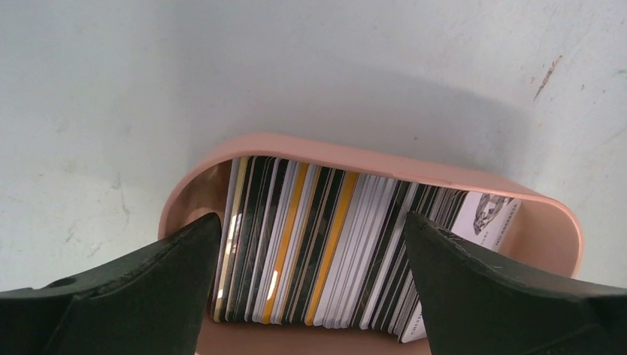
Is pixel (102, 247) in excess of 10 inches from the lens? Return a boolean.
false
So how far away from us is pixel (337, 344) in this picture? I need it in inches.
approximately 6.3 inches
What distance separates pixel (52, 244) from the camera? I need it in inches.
approximately 6.2 inches
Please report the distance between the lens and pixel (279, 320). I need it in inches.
approximately 6.1 inches
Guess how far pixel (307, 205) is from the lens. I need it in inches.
approximately 5.4 inches
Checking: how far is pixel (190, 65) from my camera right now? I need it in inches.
approximately 5.5 inches
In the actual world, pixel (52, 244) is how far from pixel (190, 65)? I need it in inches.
approximately 4.4 inches
